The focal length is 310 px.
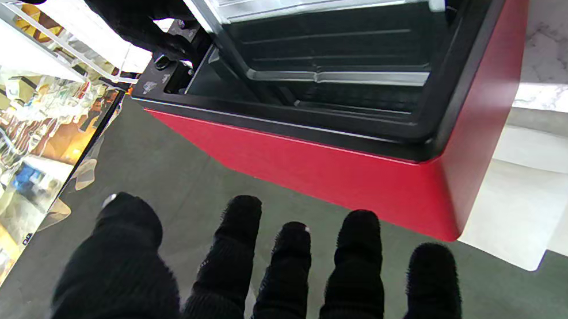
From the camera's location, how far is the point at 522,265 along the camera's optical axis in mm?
452

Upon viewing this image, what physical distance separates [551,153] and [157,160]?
821 millimetres

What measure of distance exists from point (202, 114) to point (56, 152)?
1.72 meters

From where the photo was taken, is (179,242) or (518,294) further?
(179,242)

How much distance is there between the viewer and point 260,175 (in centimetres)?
40.1

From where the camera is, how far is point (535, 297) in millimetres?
436

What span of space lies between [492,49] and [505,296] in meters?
0.42

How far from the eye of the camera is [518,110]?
517 mm

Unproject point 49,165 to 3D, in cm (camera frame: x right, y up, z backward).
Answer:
(-122.3, -2.9, -155.9)

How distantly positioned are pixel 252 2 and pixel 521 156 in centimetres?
45.6

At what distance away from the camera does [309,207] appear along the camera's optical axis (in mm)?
642

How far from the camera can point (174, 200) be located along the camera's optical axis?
767 mm

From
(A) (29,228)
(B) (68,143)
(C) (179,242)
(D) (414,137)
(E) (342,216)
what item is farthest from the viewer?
(B) (68,143)

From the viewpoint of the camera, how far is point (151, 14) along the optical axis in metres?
0.30

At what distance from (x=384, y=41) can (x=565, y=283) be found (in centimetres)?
42.2

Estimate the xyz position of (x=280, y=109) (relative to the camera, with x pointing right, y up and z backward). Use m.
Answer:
(-0.003, 0.035, -0.230)

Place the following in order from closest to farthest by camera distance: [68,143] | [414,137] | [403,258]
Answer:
1. [414,137]
2. [403,258]
3. [68,143]

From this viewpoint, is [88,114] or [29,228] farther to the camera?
[88,114]

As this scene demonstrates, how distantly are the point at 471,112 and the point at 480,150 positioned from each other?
71 mm

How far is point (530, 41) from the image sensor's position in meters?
0.31

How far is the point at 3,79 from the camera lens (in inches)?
105.12

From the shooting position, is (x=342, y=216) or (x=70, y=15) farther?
(x=70, y=15)

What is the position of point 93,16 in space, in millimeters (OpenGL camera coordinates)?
(-426, 319, -699)
